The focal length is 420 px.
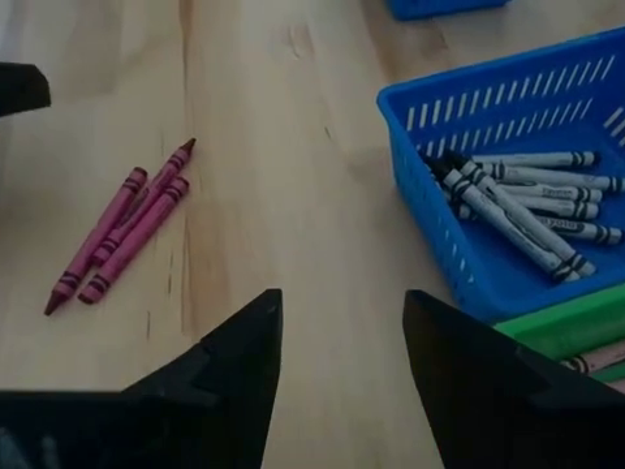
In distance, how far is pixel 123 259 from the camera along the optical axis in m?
0.21

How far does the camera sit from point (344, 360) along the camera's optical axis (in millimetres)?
188

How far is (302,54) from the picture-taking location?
0.29m

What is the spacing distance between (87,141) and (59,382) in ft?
0.48

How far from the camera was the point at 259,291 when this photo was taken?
0.21 meters

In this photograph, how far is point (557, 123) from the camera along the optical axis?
0.24m

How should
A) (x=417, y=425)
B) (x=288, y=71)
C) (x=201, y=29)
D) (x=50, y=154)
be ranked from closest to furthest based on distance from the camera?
1. (x=417, y=425)
2. (x=50, y=154)
3. (x=288, y=71)
4. (x=201, y=29)

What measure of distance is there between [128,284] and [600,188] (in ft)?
0.81

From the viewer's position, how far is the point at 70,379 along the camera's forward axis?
0.19 metres

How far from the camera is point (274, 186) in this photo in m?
0.24

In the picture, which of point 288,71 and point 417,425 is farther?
point 288,71

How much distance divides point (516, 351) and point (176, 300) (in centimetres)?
16.8

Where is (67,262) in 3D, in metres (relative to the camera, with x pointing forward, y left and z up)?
(0.218, 0.128, -0.015)

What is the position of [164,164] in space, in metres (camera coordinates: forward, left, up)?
(0.248, 0.087, 0.041)

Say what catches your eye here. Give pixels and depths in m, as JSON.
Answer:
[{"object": "blue tray", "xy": [567, 143], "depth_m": 0.241}]

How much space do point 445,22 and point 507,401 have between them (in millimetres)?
309

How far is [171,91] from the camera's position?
0.919 feet

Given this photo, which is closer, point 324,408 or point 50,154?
point 324,408
